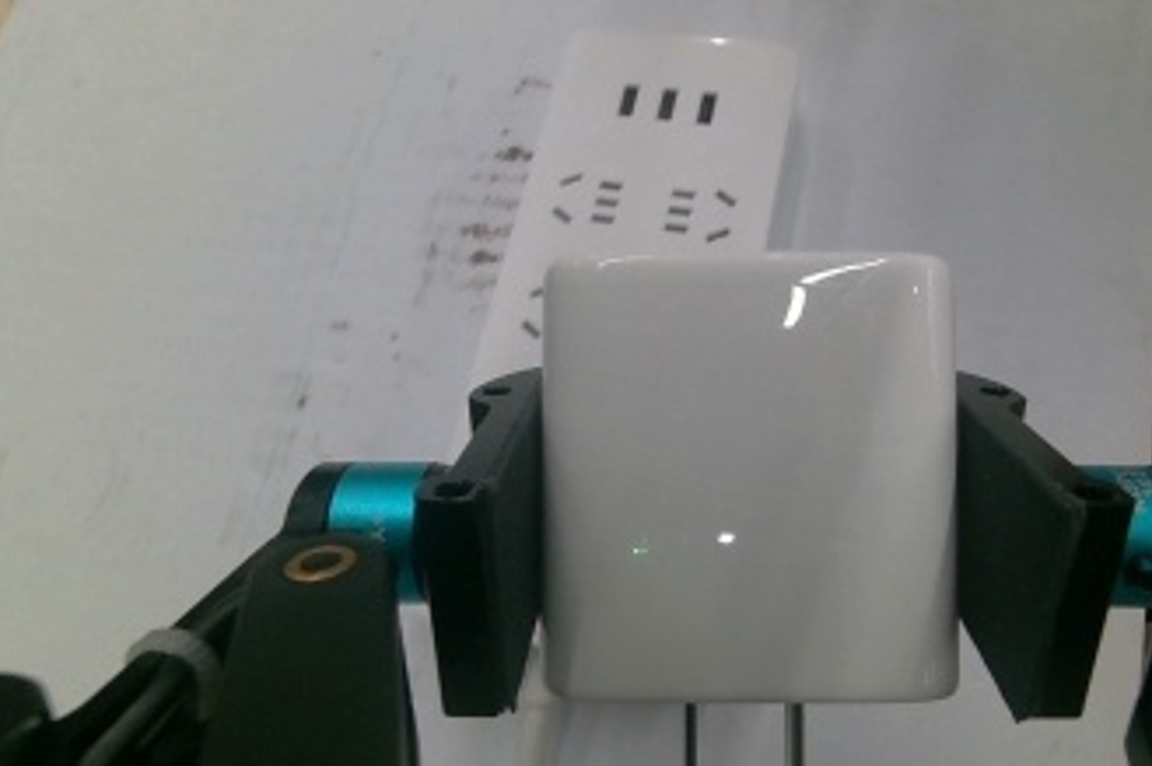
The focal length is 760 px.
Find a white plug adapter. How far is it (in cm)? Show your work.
Location: (754, 400)
Edge pixels: (749, 260), (749, 701)
Span in pixels = 701 - 260 = 441 px
Actual span ≈ 5.1 cm
Distance = focal length * actual span / span in pixels = 760 * 5.1 / 441 = 8.8 cm
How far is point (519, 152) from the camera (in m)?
0.300
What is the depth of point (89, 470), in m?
0.285
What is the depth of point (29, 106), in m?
0.337
